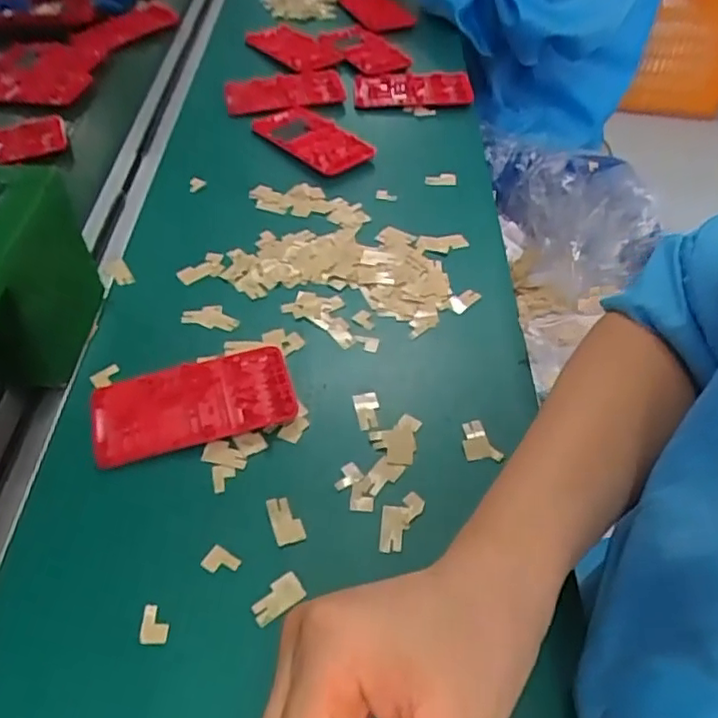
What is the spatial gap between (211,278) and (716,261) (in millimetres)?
340

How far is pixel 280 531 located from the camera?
352 mm

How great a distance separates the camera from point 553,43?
0.813 m

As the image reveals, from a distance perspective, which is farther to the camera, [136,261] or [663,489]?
[136,261]

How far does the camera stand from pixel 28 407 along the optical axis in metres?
0.409

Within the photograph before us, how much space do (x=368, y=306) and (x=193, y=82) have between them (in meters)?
0.340

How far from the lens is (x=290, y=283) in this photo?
48.5 cm

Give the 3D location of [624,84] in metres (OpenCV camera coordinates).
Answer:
(0.368, -0.380, 0.879)

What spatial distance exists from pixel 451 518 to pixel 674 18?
5.736ft

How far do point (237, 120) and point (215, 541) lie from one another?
452 mm

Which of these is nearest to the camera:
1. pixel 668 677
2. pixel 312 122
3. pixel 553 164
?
pixel 668 677

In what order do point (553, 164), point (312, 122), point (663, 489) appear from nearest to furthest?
point (663, 489)
point (312, 122)
point (553, 164)

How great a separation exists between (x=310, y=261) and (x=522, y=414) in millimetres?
202

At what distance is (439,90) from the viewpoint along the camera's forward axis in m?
0.681

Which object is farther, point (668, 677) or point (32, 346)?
point (32, 346)

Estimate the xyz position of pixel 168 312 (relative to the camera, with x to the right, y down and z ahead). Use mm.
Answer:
(-138, -34, 461)

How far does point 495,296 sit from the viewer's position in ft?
1.592

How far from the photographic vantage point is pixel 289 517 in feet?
1.172

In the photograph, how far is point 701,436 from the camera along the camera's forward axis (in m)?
0.248

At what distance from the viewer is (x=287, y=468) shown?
378 millimetres

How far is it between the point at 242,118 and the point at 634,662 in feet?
1.933

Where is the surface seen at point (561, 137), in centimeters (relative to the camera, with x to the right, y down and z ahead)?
(28.9, -31.6, 90.6)

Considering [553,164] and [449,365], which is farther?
[553,164]
